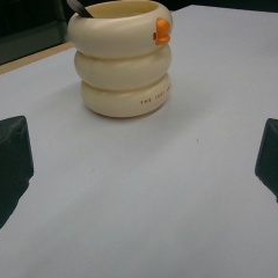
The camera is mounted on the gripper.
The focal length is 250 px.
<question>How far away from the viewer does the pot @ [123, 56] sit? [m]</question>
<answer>0.225 metres.</answer>
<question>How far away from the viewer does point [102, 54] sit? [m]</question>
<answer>0.224 metres.</answer>
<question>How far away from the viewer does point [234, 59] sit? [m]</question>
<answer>0.384 metres.</answer>
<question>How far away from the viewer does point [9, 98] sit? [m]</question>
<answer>0.327 metres.</answer>
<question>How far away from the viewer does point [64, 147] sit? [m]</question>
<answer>0.240 metres.</answer>
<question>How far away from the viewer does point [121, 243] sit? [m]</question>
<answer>0.161 metres.</answer>
